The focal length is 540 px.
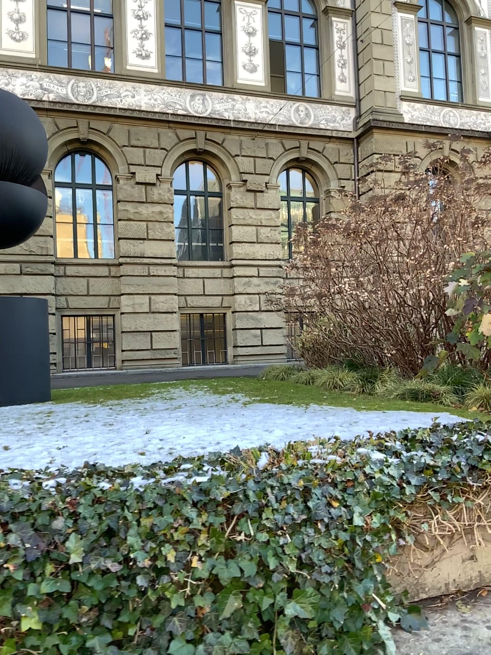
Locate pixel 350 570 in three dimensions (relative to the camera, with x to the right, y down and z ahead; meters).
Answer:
(0.36, 0.85, 1.84)

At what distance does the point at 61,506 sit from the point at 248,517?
0.61 meters

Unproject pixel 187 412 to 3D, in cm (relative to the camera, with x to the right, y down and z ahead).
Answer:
(-52, 82, 484)

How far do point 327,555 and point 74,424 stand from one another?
294cm

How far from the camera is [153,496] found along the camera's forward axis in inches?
73.8

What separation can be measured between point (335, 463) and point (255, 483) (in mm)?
375

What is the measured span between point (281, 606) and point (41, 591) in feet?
2.40

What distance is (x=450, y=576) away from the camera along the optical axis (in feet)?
7.37

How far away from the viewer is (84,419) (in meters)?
4.58

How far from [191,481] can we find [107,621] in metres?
0.53

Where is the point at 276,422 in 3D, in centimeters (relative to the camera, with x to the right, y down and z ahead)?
(24, 78, 414)

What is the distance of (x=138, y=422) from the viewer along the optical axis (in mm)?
4273

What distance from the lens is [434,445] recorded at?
7.98ft

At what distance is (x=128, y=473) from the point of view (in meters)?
2.02

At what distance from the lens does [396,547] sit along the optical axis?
2100 mm

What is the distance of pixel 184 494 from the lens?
1.91 m

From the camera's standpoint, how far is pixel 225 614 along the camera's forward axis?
1722 mm
